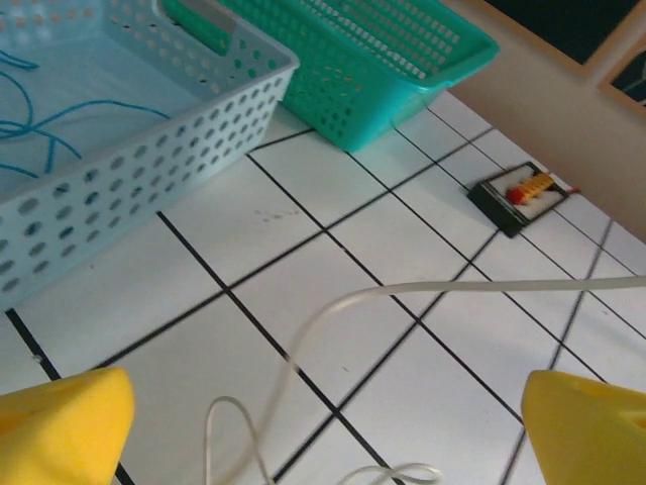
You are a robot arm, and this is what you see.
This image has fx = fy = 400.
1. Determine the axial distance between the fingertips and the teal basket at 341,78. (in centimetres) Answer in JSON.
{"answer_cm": 29.5}
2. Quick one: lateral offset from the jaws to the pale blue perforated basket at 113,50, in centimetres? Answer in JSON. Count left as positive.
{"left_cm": 19.3}
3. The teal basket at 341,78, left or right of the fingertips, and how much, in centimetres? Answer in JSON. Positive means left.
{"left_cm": -1.4}
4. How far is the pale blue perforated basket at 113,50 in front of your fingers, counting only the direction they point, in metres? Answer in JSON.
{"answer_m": 0.333}
